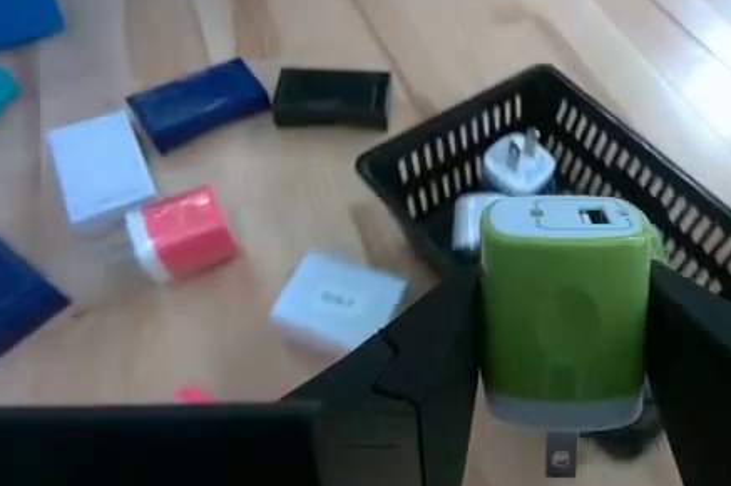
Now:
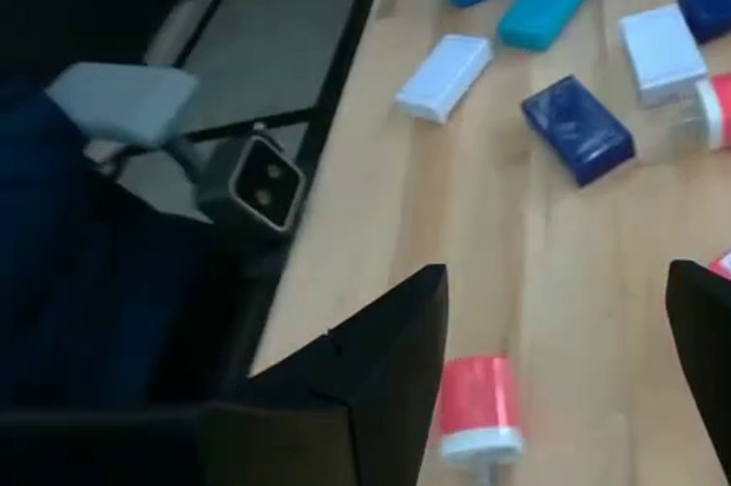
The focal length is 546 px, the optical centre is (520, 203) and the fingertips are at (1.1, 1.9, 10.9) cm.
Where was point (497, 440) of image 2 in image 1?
out of view
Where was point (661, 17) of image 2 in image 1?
[101, 129]
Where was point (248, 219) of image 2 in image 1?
out of view
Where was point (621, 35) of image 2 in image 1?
[49, 154]
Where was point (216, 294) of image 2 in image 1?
out of view
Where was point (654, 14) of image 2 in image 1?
[92, 125]
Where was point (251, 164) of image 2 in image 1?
out of view
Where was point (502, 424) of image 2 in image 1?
out of view
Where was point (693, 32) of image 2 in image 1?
[146, 143]
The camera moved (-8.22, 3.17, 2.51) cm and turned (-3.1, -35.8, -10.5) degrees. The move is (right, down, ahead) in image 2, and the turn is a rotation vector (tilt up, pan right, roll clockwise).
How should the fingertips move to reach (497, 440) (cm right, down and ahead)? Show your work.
Same point in image 1: out of view, so can't triangulate
Estimated depth ≈ 19.0 cm
Right of the camera = (x - centre x) · depth / focal length = (497 - 520) · 19.0 / 546 = -0.8 cm
Down from the camera = (y - centre y) · depth / focal length = (440 - 203) · 19.0 / 546 = 8.2 cm
Offset = (right, down, depth) - fingertips = (-0.8, 8.2, 19.0) - (1.1, 1.9, 10.9) = (-1.9, 6.3, 8.1) cm
Between the fingers? no
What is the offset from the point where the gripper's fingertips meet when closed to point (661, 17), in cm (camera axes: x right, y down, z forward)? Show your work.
Same point in image 1: (101, 129)
Lens distortion: small
With the camera's turn undone = (101, 129) rotated by (3.1, 35.8, 10.5) degrees = (518, 83)
Parallax in x = 518 - 661 = -143 px
Pixels from centre = 518 - 520 = -2 px
Depth = (focal length · move right - pixels from centre · move ahead) / parallax = (546 · (-8.22) - (-2) · 2.51) / (-143) = (-4488.12 - (-5.02)) / (-143) = -4483.1 / (-143) = 31.4 cm
Right of the camera = (x - centre x) · depth / focal length = (661 - 520) · 31.4 / 546 = 8.1 cm
Down from the camera = (y - centre y) · depth / focal length = (17 - 203) · 31.4 / 546 = -10.7 cm
Offset = (right, down, depth) - fingertips = (8.1, -10.7, 31.4) - (1.1, 1.9, 10.9) = (7.0, -12.6, 20.5) cm
Between the fingers? no
